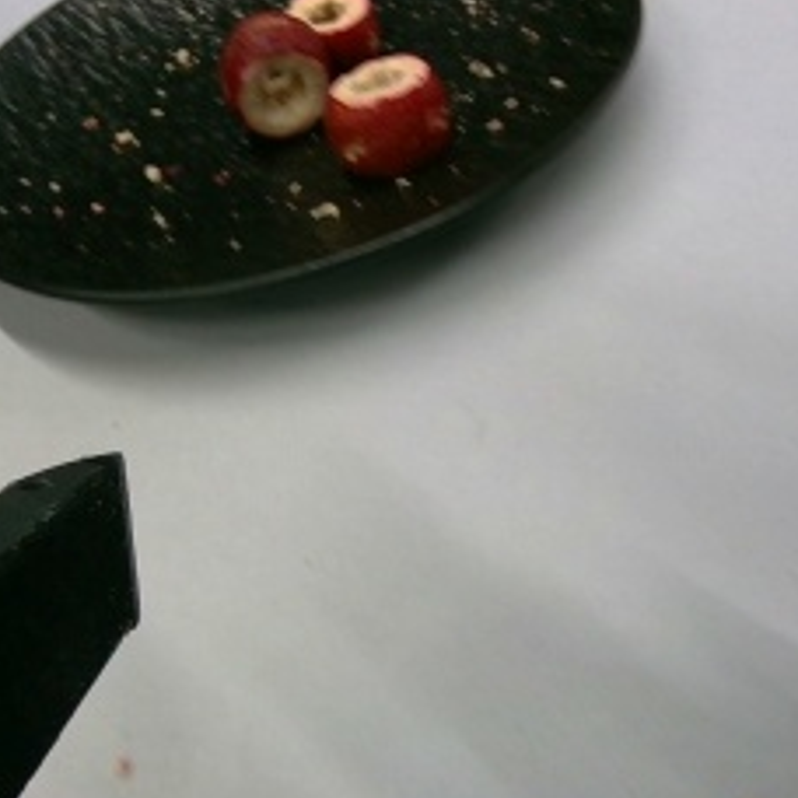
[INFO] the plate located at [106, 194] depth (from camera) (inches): 8
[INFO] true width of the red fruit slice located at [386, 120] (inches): 1
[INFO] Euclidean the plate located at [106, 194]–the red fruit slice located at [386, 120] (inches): 3
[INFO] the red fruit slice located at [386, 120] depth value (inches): 7
